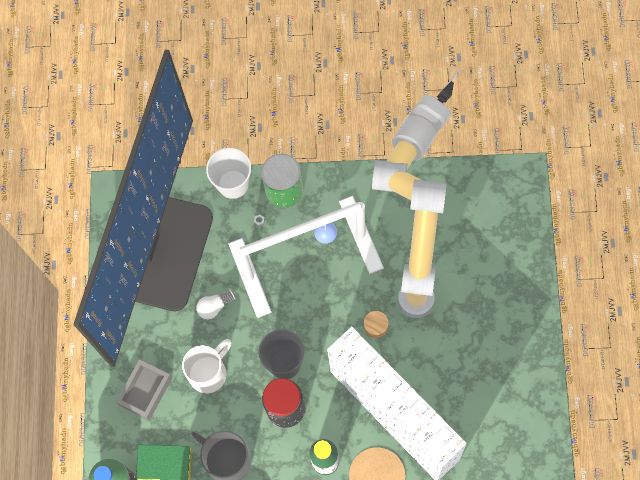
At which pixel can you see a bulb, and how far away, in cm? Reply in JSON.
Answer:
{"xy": [213, 304], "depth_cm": 249.2}

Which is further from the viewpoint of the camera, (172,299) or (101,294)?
(172,299)

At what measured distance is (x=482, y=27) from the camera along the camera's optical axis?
3.670m

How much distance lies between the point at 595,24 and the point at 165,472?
1.928m

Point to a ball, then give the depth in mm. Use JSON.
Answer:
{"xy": [326, 233], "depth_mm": 2442}

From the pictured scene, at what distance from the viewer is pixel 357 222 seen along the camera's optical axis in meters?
2.467

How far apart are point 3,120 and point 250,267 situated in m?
1.443

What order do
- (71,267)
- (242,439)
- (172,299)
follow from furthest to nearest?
(71,267)
(172,299)
(242,439)

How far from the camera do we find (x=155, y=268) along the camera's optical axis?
2.549 m

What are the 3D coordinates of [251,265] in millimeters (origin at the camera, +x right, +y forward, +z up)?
(-132, 2541, -49)

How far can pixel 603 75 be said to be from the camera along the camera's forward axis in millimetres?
3611

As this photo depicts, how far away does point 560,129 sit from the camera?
3.567 meters

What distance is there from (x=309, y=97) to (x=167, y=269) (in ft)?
3.933

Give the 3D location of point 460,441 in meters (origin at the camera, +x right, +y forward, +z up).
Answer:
(0.239, 2.237, -0.343)

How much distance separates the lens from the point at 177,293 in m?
2.532

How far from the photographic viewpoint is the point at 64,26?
12.218 ft

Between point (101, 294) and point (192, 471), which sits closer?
point (101, 294)

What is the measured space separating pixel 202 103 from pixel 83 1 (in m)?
0.475

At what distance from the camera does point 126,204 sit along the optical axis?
7.356ft
